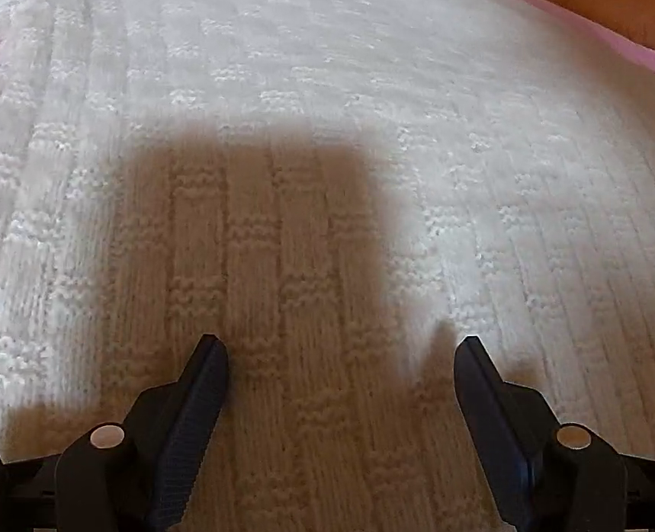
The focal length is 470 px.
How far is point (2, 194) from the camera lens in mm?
121

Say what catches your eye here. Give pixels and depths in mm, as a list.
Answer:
- white knitted sweater (305, 149): 170 mm

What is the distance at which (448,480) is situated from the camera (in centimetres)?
12.6

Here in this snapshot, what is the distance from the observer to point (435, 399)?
0.14 m

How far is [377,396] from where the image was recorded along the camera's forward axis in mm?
134

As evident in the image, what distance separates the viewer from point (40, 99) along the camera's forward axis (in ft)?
0.46

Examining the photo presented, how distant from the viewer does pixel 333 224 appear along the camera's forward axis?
0.16 meters

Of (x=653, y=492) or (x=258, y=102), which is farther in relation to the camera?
(x=258, y=102)

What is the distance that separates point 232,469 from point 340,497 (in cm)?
3.0

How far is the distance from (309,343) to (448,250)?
0.208ft

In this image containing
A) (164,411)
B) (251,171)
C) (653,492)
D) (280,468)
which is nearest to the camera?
(653,492)

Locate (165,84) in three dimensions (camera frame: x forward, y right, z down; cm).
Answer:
(16.6, -6.4, -7.0)

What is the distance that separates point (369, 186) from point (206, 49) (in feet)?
0.31

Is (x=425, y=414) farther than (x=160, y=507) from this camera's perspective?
Yes

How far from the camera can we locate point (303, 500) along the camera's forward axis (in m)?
0.11

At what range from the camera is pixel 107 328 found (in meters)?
0.12

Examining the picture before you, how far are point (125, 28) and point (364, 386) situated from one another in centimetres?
17.7

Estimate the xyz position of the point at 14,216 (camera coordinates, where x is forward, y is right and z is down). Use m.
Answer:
(0.121, -0.096, -0.014)
